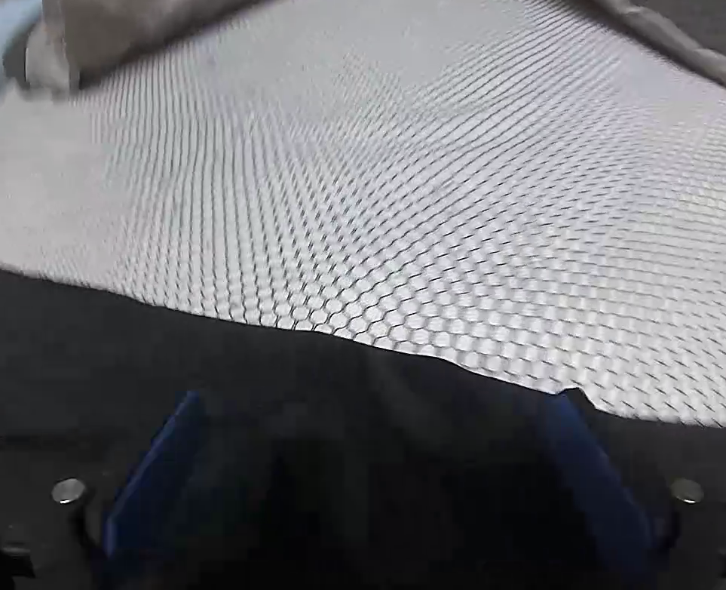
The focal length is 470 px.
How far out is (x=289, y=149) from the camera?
0.990 ft

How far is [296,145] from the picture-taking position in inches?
11.92

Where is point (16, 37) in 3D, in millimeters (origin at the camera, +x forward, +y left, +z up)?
(454, 518, 371)

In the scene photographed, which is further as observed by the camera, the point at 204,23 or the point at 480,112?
the point at 204,23

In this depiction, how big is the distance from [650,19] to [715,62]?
0.074 metres

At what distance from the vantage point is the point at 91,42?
391mm

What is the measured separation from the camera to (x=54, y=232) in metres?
0.301

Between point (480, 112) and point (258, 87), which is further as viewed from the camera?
point (258, 87)

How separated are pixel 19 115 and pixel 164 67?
9.99 inches

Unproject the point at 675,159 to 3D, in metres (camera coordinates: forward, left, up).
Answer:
(0.238, -0.203, 0.085)

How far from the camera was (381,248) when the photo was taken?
23.5 cm

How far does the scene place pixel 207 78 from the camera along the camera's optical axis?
398 millimetres

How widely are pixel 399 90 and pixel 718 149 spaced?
0.242m

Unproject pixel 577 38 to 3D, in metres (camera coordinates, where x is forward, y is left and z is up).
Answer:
(0.340, -0.197, 0.233)

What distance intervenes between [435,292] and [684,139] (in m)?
0.217

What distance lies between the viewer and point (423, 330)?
20.3 cm

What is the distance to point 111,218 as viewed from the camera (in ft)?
0.972

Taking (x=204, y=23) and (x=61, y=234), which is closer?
(x=61, y=234)

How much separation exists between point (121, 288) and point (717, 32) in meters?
0.521

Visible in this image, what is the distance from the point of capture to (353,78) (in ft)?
1.129

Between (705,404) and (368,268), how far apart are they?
175 mm

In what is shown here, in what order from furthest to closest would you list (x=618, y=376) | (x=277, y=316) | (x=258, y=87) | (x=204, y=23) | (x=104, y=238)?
(x=204, y=23)
(x=258, y=87)
(x=104, y=238)
(x=277, y=316)
(x=618, y=376)

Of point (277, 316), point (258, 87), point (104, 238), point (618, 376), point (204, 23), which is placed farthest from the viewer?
point (204, 23)
